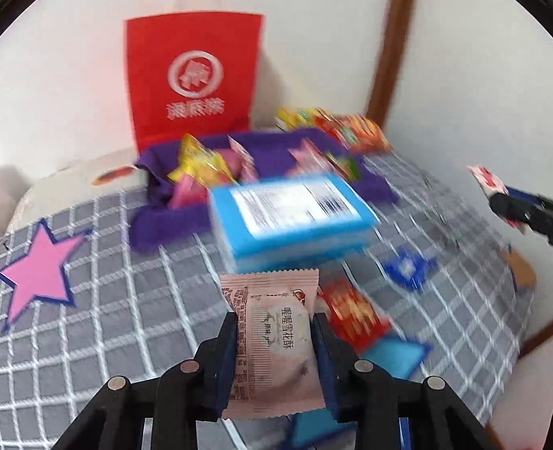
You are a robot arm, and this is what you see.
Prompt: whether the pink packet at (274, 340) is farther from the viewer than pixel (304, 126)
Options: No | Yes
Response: No

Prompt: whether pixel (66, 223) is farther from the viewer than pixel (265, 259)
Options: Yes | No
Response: Yes

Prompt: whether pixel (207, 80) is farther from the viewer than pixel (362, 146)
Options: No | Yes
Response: No

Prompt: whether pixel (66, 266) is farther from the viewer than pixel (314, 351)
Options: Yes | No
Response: Yes

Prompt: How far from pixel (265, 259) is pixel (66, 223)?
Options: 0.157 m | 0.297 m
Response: 0.297 m

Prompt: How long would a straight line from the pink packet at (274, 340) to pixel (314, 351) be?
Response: 0.019 m

